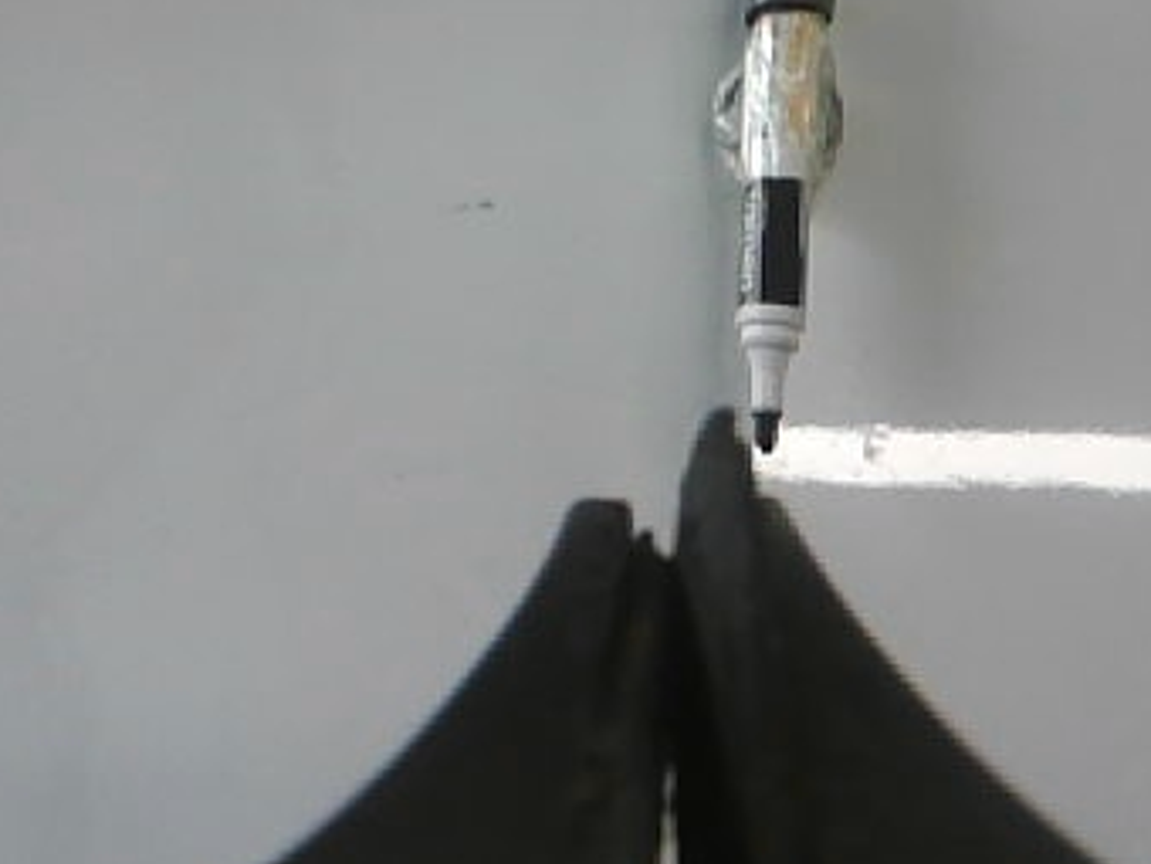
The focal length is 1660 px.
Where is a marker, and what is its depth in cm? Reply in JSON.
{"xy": [790, 83], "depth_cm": 36.3}
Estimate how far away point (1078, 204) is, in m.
0.387
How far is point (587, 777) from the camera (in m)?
0.081
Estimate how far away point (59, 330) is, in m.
0.371
